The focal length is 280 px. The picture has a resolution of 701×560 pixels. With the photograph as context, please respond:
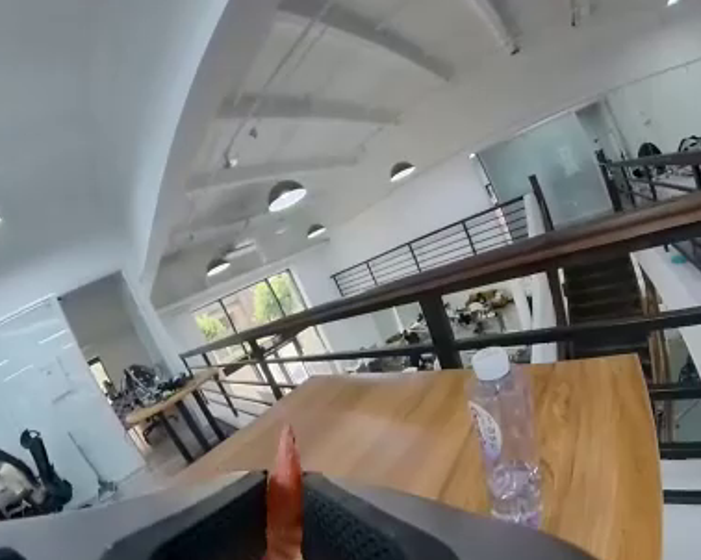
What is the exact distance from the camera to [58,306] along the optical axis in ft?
6.76

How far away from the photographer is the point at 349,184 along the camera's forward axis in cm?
689.6

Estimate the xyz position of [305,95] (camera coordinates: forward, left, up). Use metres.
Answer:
(3.630, 0.511, 2.543)

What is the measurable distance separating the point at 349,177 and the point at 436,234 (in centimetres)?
238.7

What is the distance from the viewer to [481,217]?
5700 mm

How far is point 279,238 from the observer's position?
690.4 cm

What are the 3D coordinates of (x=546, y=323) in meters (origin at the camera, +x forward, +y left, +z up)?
(2.857, -2.134, -0.380)

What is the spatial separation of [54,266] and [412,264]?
6593 mm

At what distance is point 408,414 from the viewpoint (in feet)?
1.84

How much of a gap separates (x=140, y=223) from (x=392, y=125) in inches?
194.02

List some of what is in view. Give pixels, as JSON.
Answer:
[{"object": "clear plastic bottle", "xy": [505, 442]}, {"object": "white vaulted ceiling", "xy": [434, 41]}, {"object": "dark railing", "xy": [655, 227]}, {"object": "thin orange-red shrimp", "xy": [282, 484]}]

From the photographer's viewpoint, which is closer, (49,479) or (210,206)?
(49,479)

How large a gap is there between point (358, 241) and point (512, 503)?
748.7cm

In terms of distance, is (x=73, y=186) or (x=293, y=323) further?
(x=73, y=186)

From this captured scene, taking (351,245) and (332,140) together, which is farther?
(351,245)

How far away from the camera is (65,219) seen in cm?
226.3

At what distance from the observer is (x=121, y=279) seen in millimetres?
2691

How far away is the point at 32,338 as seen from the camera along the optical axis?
1773 millimetres
